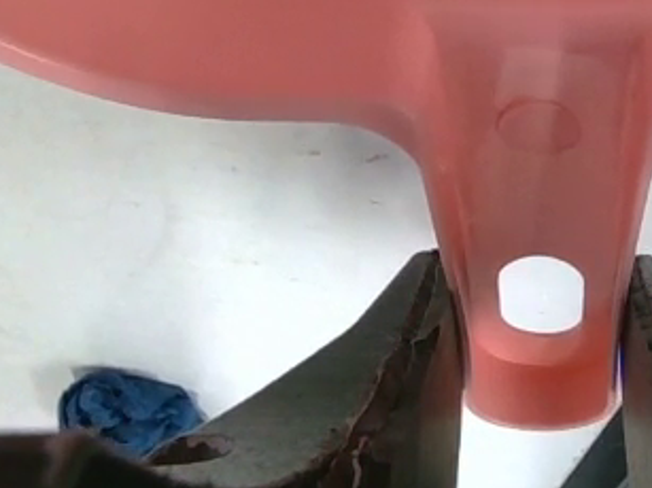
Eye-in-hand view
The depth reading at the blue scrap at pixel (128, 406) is 26.3 centimetres.
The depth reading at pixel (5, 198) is 19.5 centimetres.
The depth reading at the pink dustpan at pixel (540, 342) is 12.8 centimetres.
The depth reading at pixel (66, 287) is 22.6 centimetres.
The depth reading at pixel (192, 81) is 10.2 centimetres.
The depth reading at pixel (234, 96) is 10.2 centimetres.
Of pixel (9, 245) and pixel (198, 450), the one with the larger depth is pixel (9, 245).
